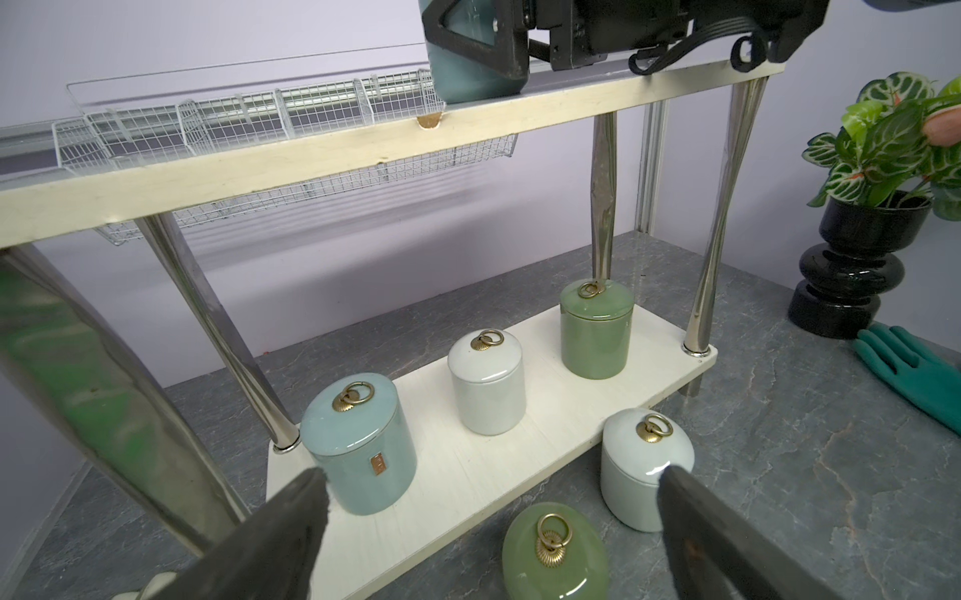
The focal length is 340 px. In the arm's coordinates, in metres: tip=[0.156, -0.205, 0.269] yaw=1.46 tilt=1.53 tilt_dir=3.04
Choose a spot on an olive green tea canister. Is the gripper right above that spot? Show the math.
Olive green tea canister: at (555, 555)
Going straight down, the gripper lands: below the picture
Error right in the picture ≈ 0.030 m
Error up in the picture ≈ 0.064 m
Picture right, in the arm's axes = (cos(yaw), sin(yaw)) = (cos(1.46), sin(1.46)) = (0.111, 0.994)
Picture up, in the arm's axes = (-sin(yaw), cos(yaw)) = (-0.994, 0.111)
Move = error right · picture right + error up · picture up = 0.030 · (0.111, 0.994) + 0.064 · (-0.994, 0.111) = (-0.060, 0.037) m
Goal = tip + move = (0.156, -0.205) + (-0.060, 0.037) = (0.096, -0.168) m
Distance to move = √((-0.060)² + 0.037²) = 0.070 m
Lined up (within 0.02 m)? 0.070 ≥ 0.02, so no
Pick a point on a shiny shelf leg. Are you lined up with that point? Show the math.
Shiny shelf leg: at (208, 305)
Going straight down, the gripper lands: below the picture
Error right in the picture ≈ -0.237 m
Error up in the picture ≈ 0.186 m
Picture right, in the arm's axes = (cos(yaw), sin(yaw)) = (cos(1.46), sin(1.46)) = (0.111, 0.994)
Picture up, in the arm's axes = (-sin(yaw), cos(yaw)) = (-0.994, 0.111)
Move = error right · picture right + error up · picture up = -0.237 · (0.111, 0.994) + 0.186 · (-0.994, 0.111) = (-0.211, -0.215) m
Goal = tip + move = (0.156, -0.205) + (-0.211, -0.215) = (-0.055, -0.420) m
Distance to move = √((-0.211)² + (-0.215)²) = 0.301 m
Lined up (within 0.02 m)? 0.301 ≥ 0.02, so no
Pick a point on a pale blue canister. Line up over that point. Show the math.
Pale blue canister: at (355, 434)
Going straight down, the gripper lands: below the picture
Error right in the picture ≈ -0.114 m
Error up in the picture ≈ 0.123 m
Picture right, in the arm's axes = (cos(yaw), sin(yaw)) = (cos(1.46), sin(1.46)) = (0.111, 0.994)
Picture up, in the arm's axes = (-sin(yaw), cos(yaw)) = (-0.994, 0.111)
Move = error right · picture right + error up · picture up = -0.114 · (0.111, 0.994) + 0.123 · (-0.994, 0.111) = (-0.135, -0.100) m
Goal = tip + move = (0.156, -0.205) + (-0.135, -0.100) = (0.021, -0.305) m
Distance to move = √((-0.135)² + (-0.100)²) = 0.168 m
Lined up before moving (within 0.02 m)? 0.168 ≥ 0.02, so no
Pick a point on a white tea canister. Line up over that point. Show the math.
White tea canister: at (645, 442)
Going straight down, the gripper lands: below the picture
Error right in the picture ≈ 0.122 m
Error up in the picture ≈ 0.139 m
Picture right, in the arm's axes = (cos(yaw), sin(yaw)) = (cos(1.46), sin(1.46)) = (0.111, 0.994)
Picture up, in the arm's axes = (-sin(yaw), cos(yaw)) = (-0.994, 0.111)
Move = error right · picture right + error up · picture up = 0.122 · (0.111, 0.994) + 0.139 · (-0.994, 0.111) = (-0.125, 0.137) m
Goal = tip + move = (0.156, -0.205) + (-0.125, 0.137) = (0.031, -0.068) m
Distance to move = √((-0.125)² + 0.137²) = 0.185 m
Lined up before moving (within 0.02 m)? 0.185 ≥ 0.02, so no
